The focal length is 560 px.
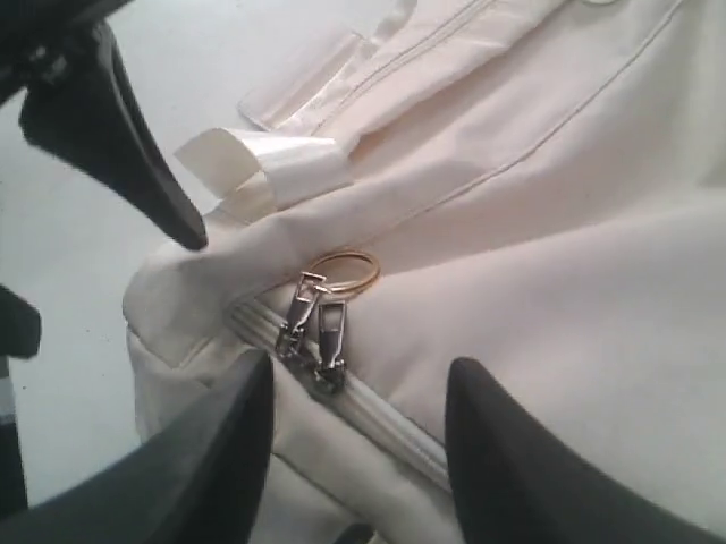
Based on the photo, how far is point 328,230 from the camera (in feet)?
0.791

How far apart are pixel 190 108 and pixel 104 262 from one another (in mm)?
131

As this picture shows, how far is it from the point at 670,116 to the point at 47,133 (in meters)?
0.270

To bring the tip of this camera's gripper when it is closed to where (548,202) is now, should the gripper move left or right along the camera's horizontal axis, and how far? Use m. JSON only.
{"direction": "right", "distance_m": 0.090}

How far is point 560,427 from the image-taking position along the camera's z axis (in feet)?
0.649

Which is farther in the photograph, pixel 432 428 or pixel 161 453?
pixel 432 428

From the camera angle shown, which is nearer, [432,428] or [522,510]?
[522,510]

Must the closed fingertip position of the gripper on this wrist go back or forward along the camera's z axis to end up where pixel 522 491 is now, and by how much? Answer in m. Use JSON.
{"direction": "back", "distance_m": 0.047}

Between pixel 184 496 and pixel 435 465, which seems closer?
pixel 184 496

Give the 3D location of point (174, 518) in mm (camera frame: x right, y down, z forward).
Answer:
(-20, 29, 61)

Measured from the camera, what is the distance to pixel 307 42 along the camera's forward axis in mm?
436

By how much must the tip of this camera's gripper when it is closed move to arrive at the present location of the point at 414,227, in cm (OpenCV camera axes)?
(2.5, -4.3, 14.2)

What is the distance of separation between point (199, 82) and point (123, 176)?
0.273m

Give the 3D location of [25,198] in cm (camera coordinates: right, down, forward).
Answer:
(-24.7, -3.8, 41.5)

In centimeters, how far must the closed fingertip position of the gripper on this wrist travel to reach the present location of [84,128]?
12.6

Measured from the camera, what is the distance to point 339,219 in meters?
0.242

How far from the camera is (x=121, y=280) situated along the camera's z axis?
0.382 m

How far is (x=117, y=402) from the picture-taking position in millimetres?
350

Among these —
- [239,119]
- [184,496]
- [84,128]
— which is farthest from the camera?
[239,119]

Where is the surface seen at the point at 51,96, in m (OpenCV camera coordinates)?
(-0.095, -0.047, 0.172)

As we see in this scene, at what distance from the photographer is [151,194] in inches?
7.54

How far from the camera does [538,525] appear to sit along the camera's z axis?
6.7 centimetres

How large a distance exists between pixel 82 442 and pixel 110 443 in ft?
0.059

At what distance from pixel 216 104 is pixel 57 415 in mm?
239

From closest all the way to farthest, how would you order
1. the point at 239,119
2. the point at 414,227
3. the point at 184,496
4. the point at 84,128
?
the point at 184,496 < the point at 84,128 < the point at 414,227 < the point at 239,119

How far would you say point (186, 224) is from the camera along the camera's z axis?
0.200 meters

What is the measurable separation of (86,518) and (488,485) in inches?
2.27
